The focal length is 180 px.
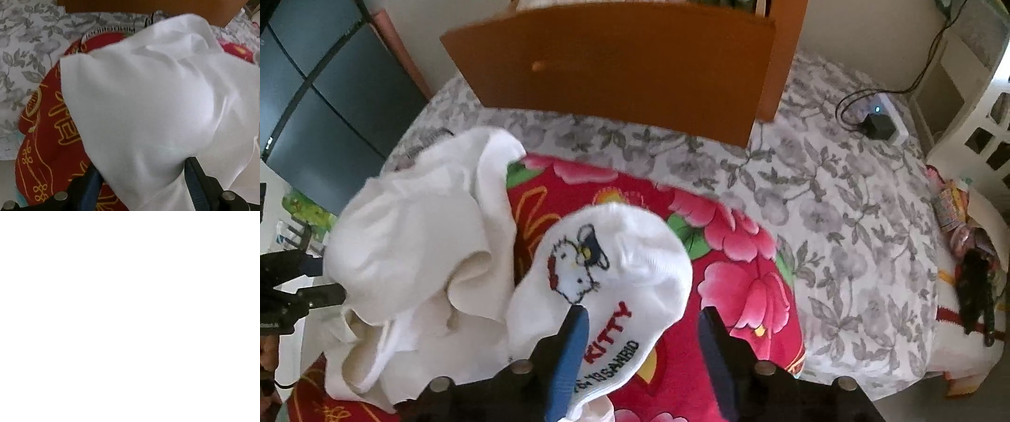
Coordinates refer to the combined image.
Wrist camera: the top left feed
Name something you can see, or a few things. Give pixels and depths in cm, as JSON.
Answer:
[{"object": "red flowered quilt", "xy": [46, 136], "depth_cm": 18.4}, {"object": "plain white garment", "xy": [158, 103], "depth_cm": 11.6}]

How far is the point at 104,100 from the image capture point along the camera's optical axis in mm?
120

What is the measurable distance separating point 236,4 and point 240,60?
0.805ft

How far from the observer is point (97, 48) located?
0.185 meters

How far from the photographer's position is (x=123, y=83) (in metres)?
0.123

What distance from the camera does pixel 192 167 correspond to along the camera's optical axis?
0.100 metres

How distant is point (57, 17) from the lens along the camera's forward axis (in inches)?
17.57

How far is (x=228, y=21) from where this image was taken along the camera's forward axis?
0.366 metres

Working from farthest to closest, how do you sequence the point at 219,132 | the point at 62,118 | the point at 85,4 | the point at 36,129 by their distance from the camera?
the point at 85,4 → the point at 36,129 → the point at 62,118 → the point at 219,132

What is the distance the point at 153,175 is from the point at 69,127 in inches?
3.91

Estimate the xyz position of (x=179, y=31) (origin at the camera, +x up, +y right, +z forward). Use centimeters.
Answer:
(8.6, 5.6, 19.4)

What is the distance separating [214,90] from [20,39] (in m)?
0.472

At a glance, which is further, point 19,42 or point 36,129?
point 19,42

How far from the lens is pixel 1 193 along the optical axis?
640 millimetres

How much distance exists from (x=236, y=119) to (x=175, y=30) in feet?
0.389

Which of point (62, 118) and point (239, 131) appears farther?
point (62, 118)

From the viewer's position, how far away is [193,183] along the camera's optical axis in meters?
0.093

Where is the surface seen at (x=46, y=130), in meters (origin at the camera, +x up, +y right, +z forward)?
(-0.027, -0.092, 0.185)
